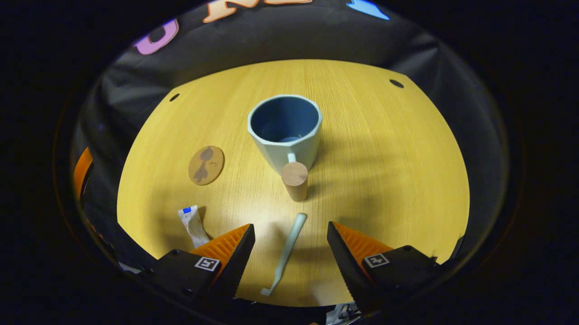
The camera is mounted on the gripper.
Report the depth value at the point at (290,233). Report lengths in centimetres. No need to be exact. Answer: 16 cm
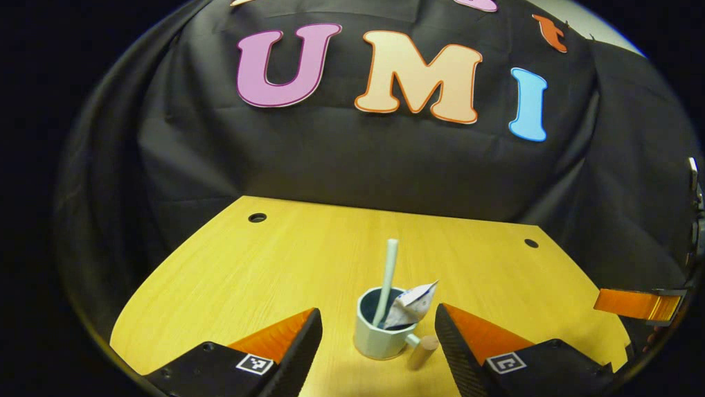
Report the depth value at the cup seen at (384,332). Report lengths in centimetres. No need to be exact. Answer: 19 cm
